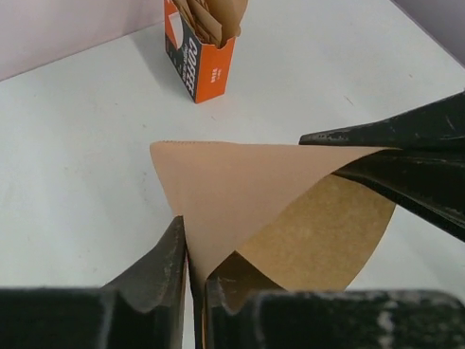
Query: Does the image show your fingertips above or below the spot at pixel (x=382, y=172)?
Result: The fingertips appear below the spot at pixel (x=382, y=172) in the image.
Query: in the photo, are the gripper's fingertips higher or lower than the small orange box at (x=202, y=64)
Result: The gripper's fingertips are lower in the photo.
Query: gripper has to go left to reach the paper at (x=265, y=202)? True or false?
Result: False
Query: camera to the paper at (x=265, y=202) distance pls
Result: Estimated at 10.6 centimetres.
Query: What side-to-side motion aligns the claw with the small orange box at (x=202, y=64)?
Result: 0.9 centimetres right to line up with the small orange box at (x=202, y=64).
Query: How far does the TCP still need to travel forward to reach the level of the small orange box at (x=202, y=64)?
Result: Roughly 39.5 centimetres.
